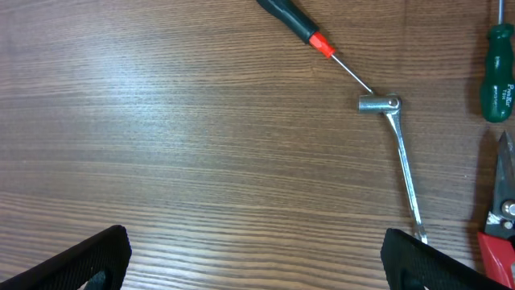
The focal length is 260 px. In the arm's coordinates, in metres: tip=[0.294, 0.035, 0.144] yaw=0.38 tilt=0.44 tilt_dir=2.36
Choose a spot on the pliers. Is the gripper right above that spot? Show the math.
Pliers: pixel (497, 237)
Spot straight below the gripper: (286, 176)
Gap right in the image ≈ 0.168 m
Gap up in the image ≈ -0.041 m
Image right, in the arm's axes = (cos(yaw), sin(yaw)) = (cos(0.38), sin(0.38)) = (0.929, 0.371)
Image up, in the arm's axes = (-sin(yaw), cos(yaw)) = (-0.371, 0.929)
Move = gap right × image right + gap up × image up = 0.168 × (0.929, 0.371) + (-0.041) × (-0.371, 0.929) = (0.171, 0.024) m
Goal = tip + move = (0.294, 0.035) + (0.171, 0.024) = (0.465, 0.059) m
Length of the move = √(0.171² + 0.024²) = 0.173 m
Lined up (within 0.02 m)? 0.173 ≥ 0.02, so no
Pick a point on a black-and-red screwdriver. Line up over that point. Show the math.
Black-and-red screwdriver: pixel (302, 29)
Spot straight below the gripper: (286, 176)
Gap right in the image ≈ 0.015 m
Gap up in the image ≈ 0.131 m
Image right, in the arm's axes = (cos(yaw), sin(yaw)) = (cos(0.38), sin(0.38)) = (0.929, 0.371)
Image up, in the arm's axes = (-sin(yaw), cos(yaw)) = (-0.371, 0.929)
Move = gap right × image right + gap up × image up = 0.015 × (0.929, 0.371) + 0.131 × (-0.371, 0.929) = (-0.035, 0.127) m
Goal = tip + move = (0.294, 0.035) + (-0.035, 0.127) = (0.259, 0.162) m
Length of the move = √((-0.035)² + 0.127²) = 0.132 m
Lined up before the move (within 0.02 m)? 0.132 ≥ 0.02, so no
